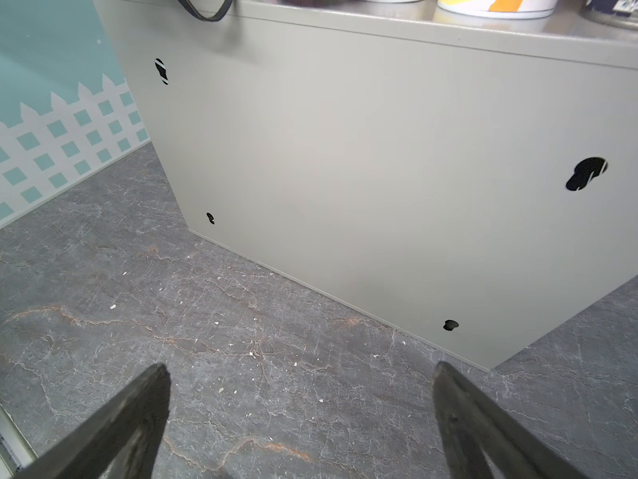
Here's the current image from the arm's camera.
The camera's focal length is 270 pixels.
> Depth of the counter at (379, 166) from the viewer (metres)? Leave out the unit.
0.24
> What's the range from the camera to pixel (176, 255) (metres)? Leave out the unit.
0.48
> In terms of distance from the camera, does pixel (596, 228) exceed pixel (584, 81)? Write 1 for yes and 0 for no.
1
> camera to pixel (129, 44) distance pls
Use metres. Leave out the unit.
0.27
